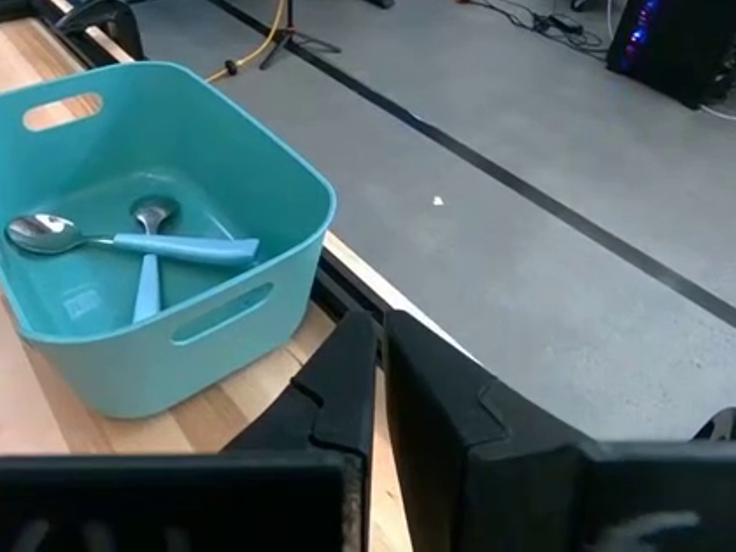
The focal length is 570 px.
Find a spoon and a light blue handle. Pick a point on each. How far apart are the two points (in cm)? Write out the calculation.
Spoon: at (41, 233), depth ~ 33.3 cm
Light blue handle: at (188, 247), depth ~ 32.3 cm
Difference across the image ~ 8.9 cm
Depth difference = 33.3 - 32.3 = 1.0 cm
Distance = sqrt(difference across the image**2 + depth difference**2) = sqrt(8.9**2 + 1.0**2) = 9.0 cm
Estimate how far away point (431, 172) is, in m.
1.91
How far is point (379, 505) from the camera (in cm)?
23.7
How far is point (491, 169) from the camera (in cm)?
194.2
